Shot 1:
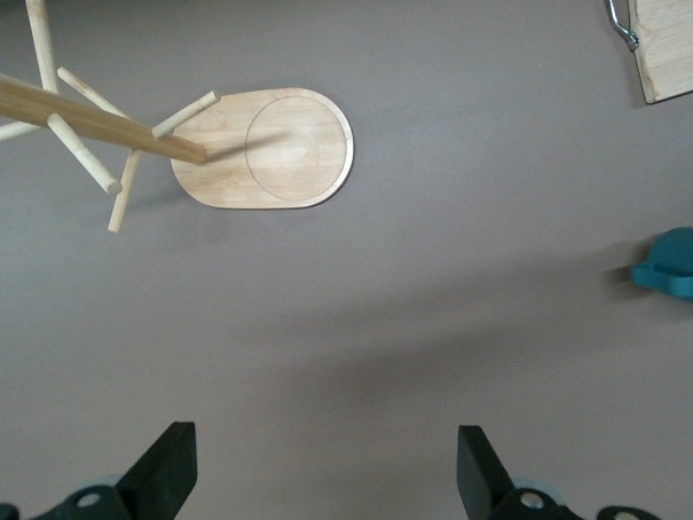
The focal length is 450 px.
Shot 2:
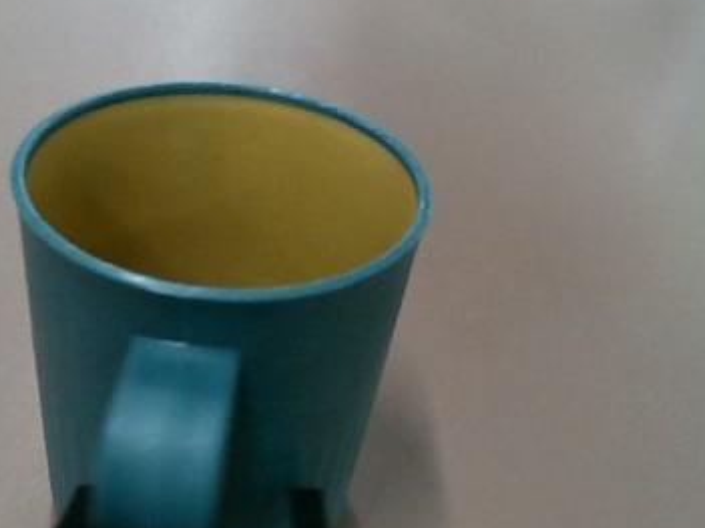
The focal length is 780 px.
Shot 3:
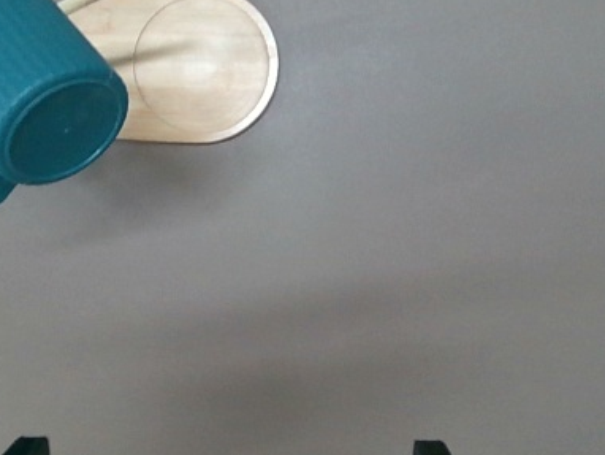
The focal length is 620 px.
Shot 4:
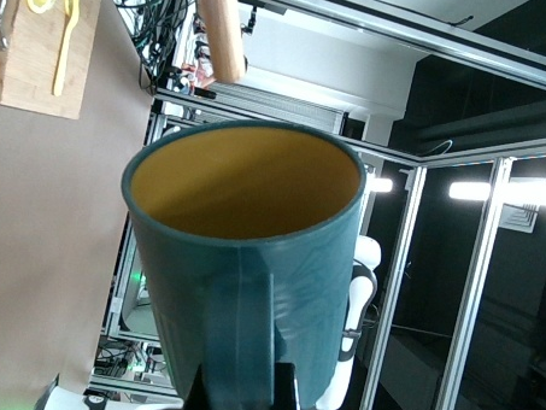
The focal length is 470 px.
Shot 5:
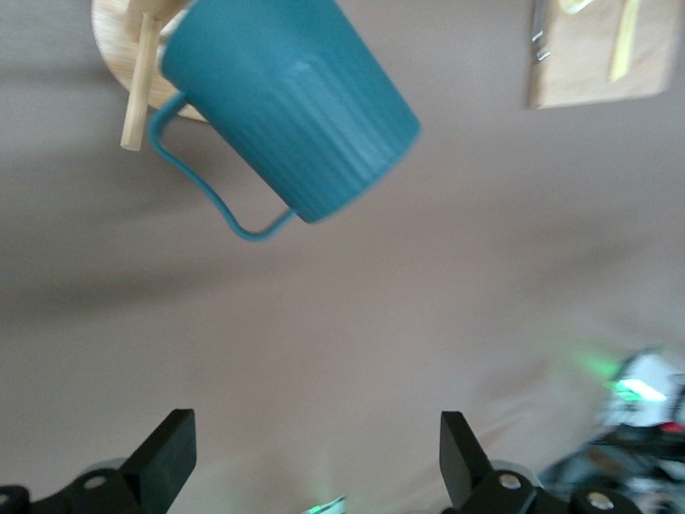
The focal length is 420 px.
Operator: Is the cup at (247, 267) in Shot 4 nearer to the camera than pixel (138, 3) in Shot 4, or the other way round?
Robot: The cup at (247, 267) in Shot 4 is the nearer one.
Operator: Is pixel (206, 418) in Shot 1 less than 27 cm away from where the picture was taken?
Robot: No
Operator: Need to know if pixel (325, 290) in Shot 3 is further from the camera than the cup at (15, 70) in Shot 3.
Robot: Yes
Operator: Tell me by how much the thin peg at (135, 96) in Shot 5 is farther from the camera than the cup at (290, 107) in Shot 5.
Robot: Around 7.1 cm deeper.
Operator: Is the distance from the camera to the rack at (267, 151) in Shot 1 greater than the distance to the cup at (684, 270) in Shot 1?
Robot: Yes
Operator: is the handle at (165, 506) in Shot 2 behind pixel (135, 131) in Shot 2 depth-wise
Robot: No
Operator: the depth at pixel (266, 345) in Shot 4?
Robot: The camera is 12.6 cm from pixel (266, 345) in Shot 4.
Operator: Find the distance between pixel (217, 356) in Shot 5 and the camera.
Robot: Around 48.5 cm.
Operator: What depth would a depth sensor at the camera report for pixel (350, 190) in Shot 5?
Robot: Depth: 17.8 cm.
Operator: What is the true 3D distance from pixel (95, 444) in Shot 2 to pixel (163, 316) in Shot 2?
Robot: Best guess: 3.8 cm.
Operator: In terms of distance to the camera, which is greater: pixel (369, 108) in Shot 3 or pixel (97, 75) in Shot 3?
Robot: Pixel (369, 108) in Shot 3 sits farther back.
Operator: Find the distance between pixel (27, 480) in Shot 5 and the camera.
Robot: Close to 42.8 cm.
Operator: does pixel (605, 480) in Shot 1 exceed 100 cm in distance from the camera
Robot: No
